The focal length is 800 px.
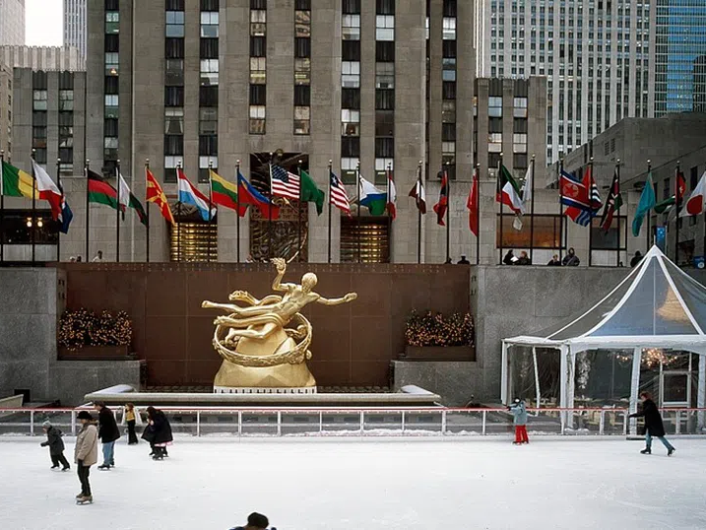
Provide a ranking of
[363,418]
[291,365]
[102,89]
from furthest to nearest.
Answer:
[102,89] > [291,365] > [363,418]

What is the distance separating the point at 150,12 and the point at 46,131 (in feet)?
81.7

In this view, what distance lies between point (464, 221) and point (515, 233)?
4.26 meters

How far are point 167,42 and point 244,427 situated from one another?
3439 cm

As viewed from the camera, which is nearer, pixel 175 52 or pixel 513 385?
pixel 513 385

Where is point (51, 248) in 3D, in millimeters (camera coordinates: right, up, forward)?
(-18499, 999, 48164)

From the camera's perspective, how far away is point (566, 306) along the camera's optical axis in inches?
1175

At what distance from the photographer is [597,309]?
25.3 meters

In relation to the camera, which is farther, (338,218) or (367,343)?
(338,218)

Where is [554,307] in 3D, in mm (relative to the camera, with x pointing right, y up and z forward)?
(7355, -1566, 29814)

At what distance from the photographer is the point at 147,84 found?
4780cm

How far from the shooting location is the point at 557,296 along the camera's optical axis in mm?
29836

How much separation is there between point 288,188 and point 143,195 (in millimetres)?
19988

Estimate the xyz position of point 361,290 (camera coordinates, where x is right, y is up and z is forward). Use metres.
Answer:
(0.32, -0.94, 30.00)

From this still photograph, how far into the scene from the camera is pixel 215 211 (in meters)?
45.6

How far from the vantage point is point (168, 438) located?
17216 millimetres

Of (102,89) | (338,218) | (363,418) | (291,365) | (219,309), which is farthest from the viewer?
(102,89)

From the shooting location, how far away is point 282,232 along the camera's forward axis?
158ft

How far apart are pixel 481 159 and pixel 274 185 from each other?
3981 centimetres

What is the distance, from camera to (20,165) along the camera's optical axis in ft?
212

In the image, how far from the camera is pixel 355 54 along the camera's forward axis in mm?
49769

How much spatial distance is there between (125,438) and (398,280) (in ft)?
43.1

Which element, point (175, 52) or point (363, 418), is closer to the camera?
point (363, 418)
